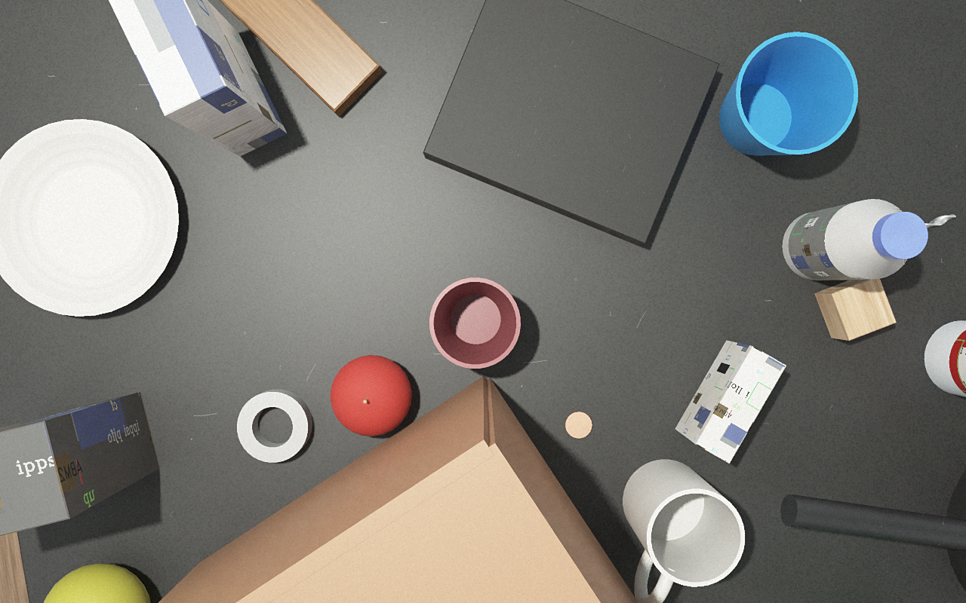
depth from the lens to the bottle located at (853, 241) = 62.3 centimeters
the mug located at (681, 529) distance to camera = 74.7 centimeters
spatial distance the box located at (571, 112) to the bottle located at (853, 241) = 22.6 centimeters
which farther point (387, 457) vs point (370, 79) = point (370, 79)
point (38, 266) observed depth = 73.8 centimeters
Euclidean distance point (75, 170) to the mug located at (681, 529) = 56.1 centimeters
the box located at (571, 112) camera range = 71.3 centimeters
